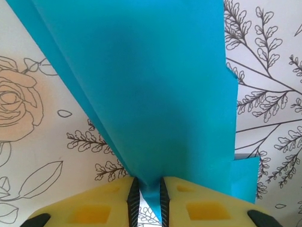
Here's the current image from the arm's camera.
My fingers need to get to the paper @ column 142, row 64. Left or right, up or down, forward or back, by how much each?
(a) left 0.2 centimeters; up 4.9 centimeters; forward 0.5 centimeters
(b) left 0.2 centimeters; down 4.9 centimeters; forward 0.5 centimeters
a
